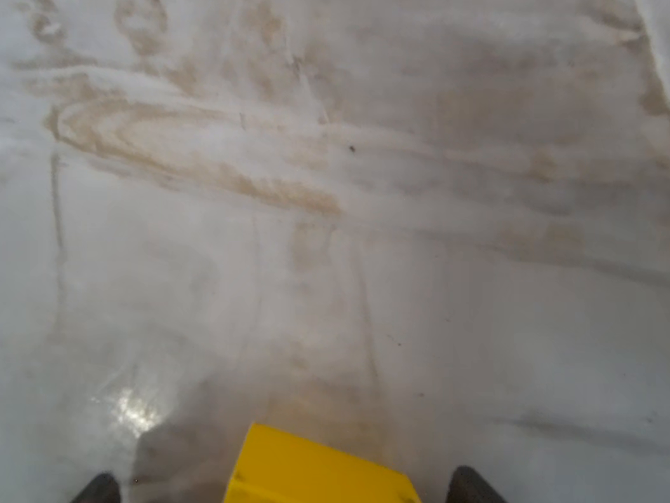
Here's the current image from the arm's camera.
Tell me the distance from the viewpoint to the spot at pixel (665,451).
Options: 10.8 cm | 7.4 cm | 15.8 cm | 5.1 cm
10.8 cm
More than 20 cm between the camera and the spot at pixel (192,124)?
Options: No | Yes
No
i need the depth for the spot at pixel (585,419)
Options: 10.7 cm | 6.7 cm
10.7 cm
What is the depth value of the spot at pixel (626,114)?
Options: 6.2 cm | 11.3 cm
11.3 cm
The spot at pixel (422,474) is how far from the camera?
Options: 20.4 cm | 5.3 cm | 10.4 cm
10.4 cm
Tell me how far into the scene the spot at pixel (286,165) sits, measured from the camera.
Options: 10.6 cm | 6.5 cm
10.6 cm
